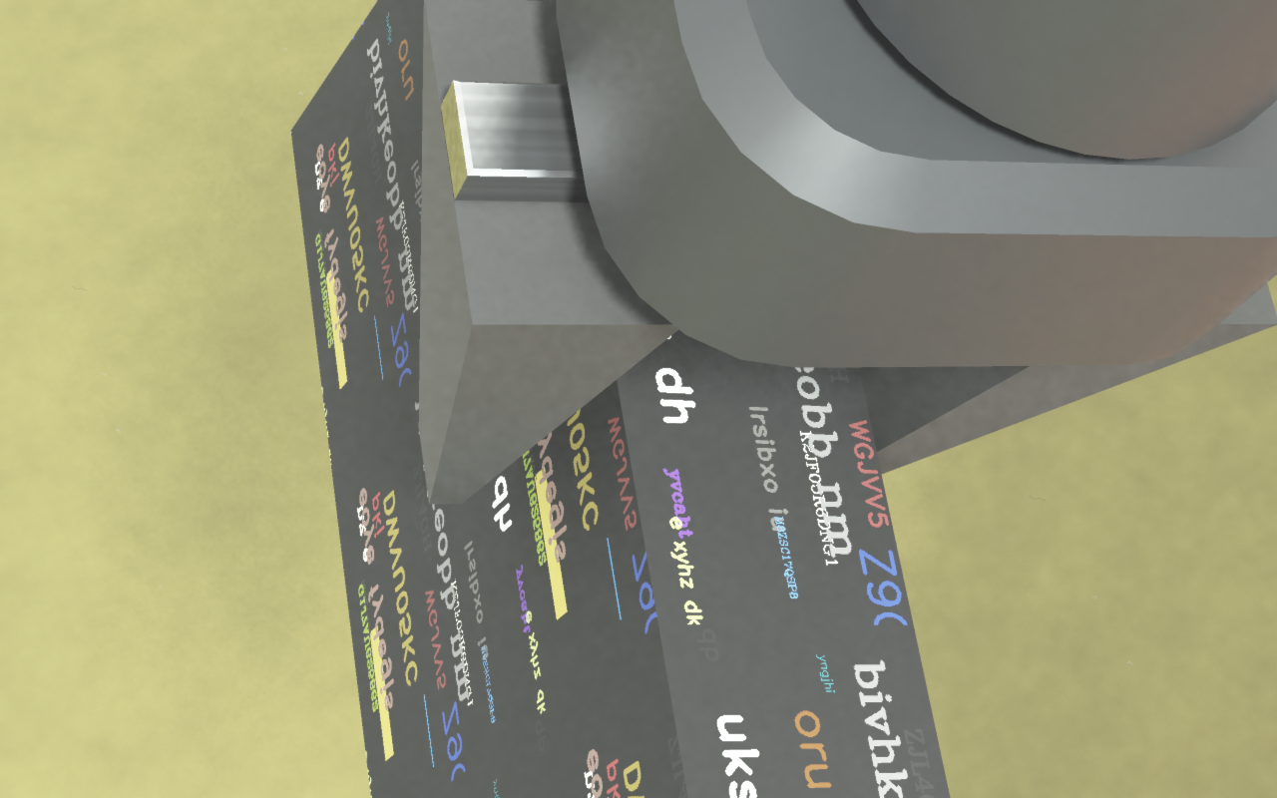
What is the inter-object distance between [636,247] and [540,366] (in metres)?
0.031

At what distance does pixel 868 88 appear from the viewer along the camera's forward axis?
8.54 inches

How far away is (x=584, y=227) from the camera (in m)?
0.253

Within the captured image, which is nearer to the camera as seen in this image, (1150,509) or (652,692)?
(652,692)

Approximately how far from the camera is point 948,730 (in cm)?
155.0

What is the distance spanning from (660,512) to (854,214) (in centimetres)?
9.3

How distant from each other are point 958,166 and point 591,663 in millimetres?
113

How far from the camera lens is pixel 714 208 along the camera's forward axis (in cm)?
22.3

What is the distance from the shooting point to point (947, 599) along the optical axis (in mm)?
1613

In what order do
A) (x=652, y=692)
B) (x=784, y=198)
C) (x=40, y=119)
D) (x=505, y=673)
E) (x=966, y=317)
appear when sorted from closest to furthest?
(x=784, y=198), (x=966, y=317), (x=652, y=692), (x=505, y=673), (x=40, y=119)

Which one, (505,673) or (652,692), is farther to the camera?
(505,673)

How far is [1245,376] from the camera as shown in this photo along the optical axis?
1733 millimetres

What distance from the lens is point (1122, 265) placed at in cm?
23.1

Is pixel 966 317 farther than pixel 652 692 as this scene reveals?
No

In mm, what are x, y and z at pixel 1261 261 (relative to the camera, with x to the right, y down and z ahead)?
(59, -13, 237)

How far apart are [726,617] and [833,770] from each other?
0.022 meters

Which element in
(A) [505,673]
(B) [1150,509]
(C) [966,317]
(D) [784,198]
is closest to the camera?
(D) [784,198]

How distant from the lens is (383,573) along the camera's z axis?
371 millimetres

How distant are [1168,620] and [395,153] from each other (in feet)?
4.255

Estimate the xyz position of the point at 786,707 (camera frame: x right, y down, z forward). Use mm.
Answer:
(18, 37, 298)

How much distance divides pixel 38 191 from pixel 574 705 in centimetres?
161.3

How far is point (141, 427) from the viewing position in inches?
67.26

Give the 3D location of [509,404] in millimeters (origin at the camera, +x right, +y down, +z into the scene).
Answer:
(-14, 1, 277)
